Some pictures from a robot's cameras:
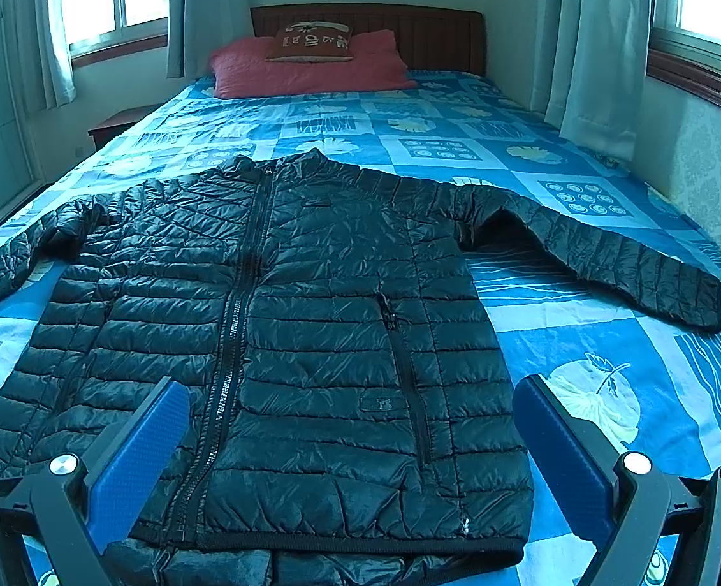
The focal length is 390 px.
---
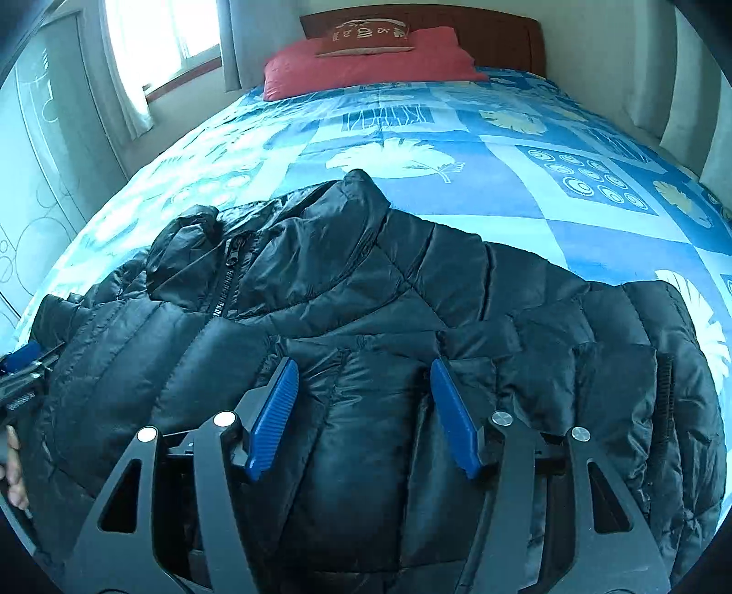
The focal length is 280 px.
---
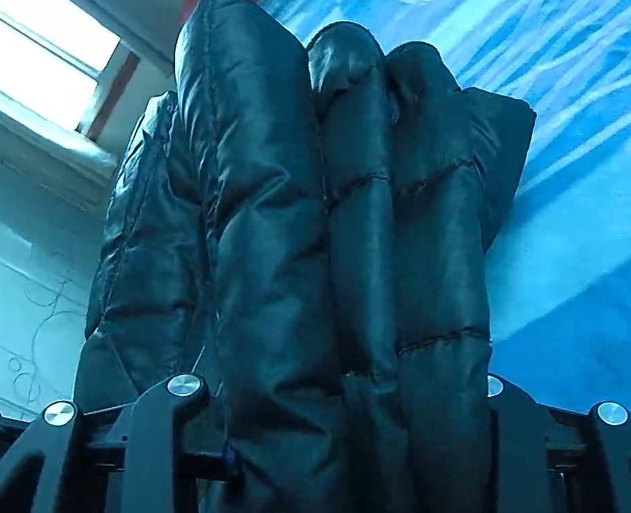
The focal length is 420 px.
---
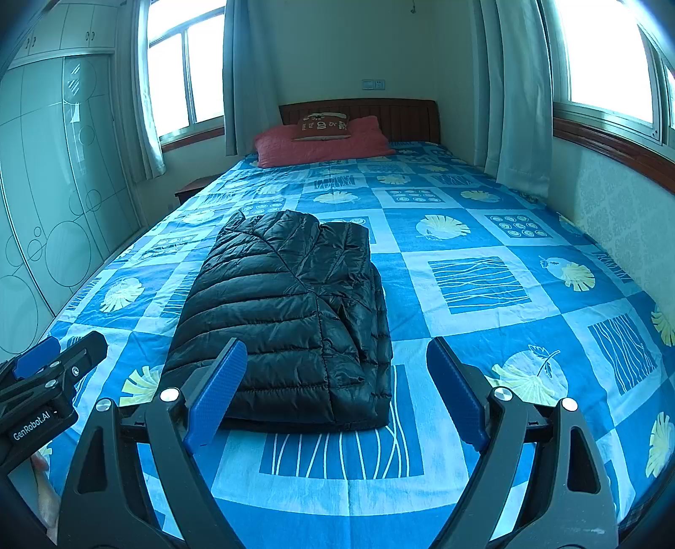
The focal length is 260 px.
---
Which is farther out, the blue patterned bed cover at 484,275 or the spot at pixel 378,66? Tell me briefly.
That would be the spot at pixel 378,66.
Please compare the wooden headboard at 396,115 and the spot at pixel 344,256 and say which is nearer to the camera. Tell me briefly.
Pretty sure it's the spot at pixel 344,256.
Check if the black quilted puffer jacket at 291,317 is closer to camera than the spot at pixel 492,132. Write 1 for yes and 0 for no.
1
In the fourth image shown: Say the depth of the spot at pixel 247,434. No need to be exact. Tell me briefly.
Roughly 9 inches.
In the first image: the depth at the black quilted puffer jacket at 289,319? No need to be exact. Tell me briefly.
Roughly 15 inches from the viewpoint.
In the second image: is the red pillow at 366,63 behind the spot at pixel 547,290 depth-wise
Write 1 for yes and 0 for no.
1
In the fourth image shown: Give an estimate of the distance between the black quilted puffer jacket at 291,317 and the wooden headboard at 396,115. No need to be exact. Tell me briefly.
That's roughly 74 inches.
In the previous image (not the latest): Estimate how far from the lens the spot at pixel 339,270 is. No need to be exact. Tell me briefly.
Looks like 4 inches.
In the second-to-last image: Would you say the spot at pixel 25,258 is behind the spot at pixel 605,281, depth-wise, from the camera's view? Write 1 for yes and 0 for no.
1
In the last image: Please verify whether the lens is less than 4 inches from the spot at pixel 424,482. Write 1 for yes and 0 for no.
0
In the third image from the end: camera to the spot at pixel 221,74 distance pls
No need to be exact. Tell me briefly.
Maybe 41 inches.
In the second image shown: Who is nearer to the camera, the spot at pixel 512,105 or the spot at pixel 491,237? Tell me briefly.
The spot at pixel 491,237, it seems.
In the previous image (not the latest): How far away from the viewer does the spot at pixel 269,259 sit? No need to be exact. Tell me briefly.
4 inches, roughly.
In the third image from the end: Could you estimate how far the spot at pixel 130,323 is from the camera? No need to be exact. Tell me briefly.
Depth: 5 inches.
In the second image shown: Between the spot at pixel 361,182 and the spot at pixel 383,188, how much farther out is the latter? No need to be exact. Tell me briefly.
2 inches behind.
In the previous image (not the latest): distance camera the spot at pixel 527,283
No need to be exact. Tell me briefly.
Maybe 6 inches.
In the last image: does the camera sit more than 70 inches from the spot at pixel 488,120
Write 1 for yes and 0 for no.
0
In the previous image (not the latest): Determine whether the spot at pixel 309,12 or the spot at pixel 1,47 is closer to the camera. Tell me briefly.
The spot at pixel 309,12 is closer.
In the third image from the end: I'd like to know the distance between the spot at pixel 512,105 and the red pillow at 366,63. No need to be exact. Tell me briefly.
About 22 inches apart.
